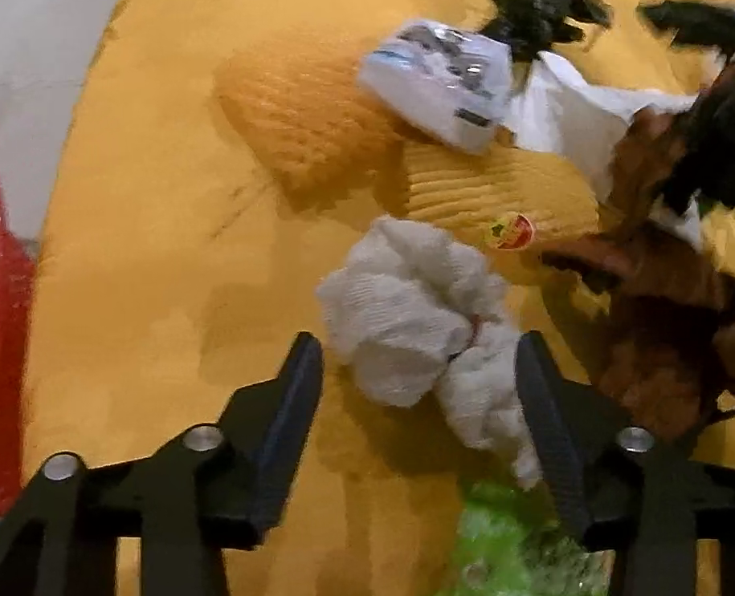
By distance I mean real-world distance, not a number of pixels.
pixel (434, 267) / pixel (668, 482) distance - 9.0 cm
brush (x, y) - no brush in view
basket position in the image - not visible
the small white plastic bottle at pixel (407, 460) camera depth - no small white plastic bottle in this image
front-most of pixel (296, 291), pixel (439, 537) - pixel (439, 537)
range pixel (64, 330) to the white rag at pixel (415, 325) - 12.5 cm
